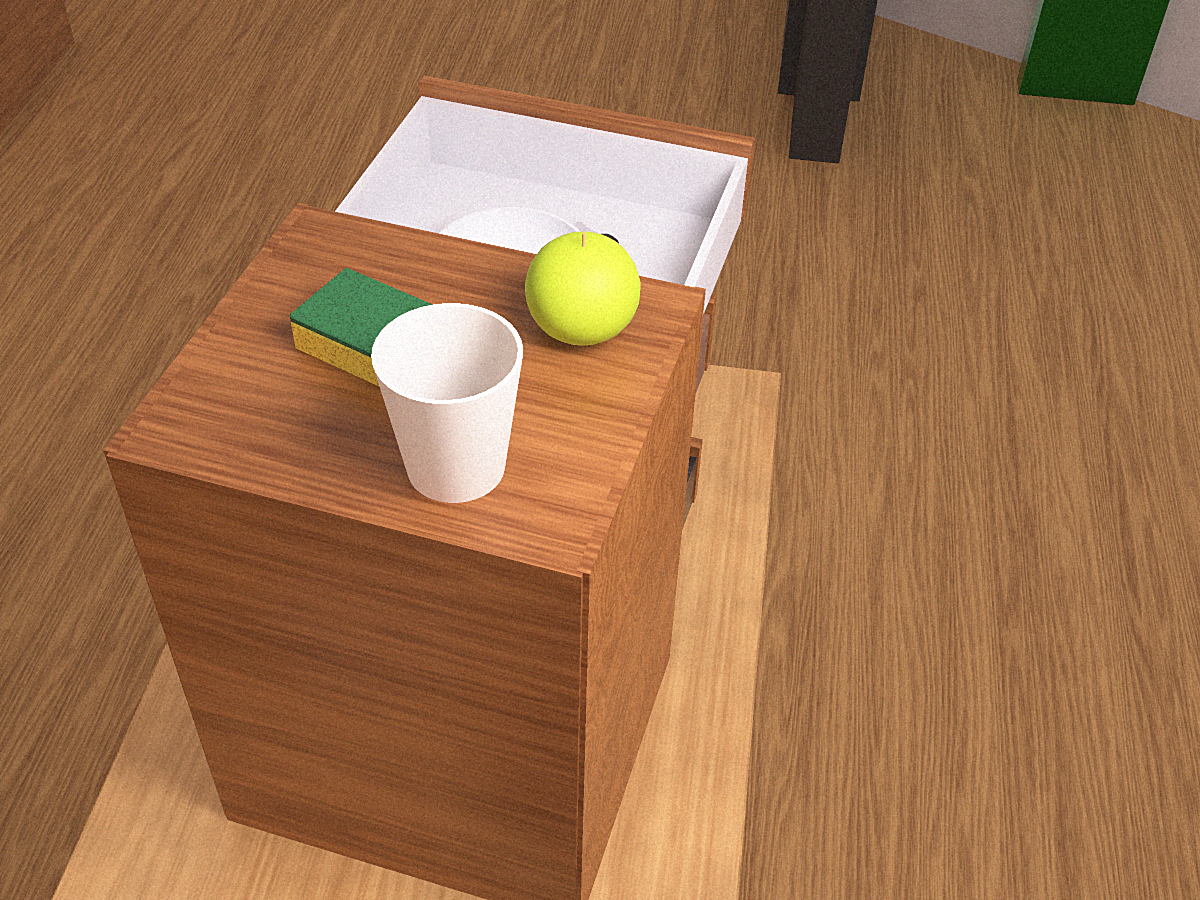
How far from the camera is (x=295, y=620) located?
3.146 ft

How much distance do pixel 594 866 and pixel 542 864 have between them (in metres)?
0.079

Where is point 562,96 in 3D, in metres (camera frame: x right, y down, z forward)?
(-0.093, -0.878, 3.458)

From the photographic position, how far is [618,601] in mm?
961

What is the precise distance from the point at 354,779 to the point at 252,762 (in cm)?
9.4

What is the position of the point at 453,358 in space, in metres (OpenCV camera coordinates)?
(-0.092, -0.057, 0.872)

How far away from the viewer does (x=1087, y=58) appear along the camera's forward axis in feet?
11.198

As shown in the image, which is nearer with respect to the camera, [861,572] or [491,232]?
[491,232]

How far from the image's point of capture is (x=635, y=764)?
126.7 centimetres

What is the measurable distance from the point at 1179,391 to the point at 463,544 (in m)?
2.275

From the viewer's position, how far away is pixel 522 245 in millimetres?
1174

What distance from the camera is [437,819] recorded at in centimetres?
109.9

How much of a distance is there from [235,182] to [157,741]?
2.135 m

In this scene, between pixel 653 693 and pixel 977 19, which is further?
pixel 977 19

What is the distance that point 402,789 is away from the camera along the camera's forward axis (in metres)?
1.082

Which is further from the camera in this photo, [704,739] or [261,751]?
[704,739]

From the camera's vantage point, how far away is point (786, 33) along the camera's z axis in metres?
3.365
